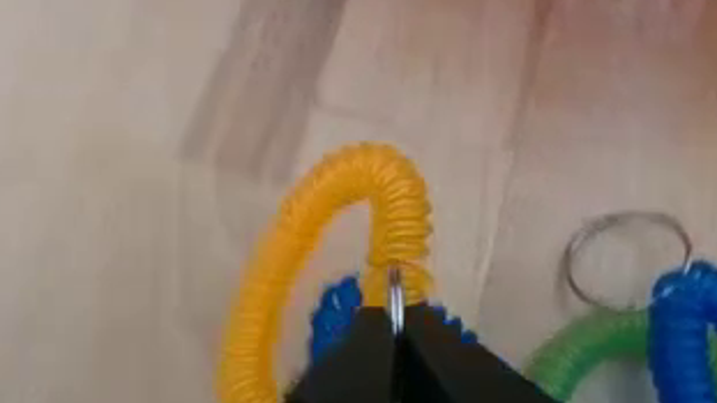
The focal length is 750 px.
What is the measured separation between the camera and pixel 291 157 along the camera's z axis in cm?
16.6

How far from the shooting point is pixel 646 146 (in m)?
0.164

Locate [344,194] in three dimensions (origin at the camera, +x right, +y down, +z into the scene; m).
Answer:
(-0.002, -0.001, 0.124)

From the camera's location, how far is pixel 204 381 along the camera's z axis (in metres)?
0.150

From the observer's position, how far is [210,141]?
0.550 feet

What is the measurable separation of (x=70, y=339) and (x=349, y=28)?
9.3 centimetres

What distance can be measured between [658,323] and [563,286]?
21 mm

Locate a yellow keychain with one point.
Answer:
(312, 270)

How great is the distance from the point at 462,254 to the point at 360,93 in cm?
4.3

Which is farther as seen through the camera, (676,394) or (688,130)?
(688,130)

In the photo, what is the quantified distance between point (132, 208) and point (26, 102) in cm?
3.9

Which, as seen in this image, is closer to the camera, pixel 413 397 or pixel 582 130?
pixel 413 397

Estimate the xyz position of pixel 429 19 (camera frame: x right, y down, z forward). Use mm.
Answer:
(16, -42, 176)

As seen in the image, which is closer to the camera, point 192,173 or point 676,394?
point 676,394

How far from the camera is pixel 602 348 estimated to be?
0.485 ft

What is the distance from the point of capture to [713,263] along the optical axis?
0.508 ft

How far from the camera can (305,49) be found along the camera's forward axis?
17.4 centimetres

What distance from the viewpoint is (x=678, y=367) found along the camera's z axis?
0.134m
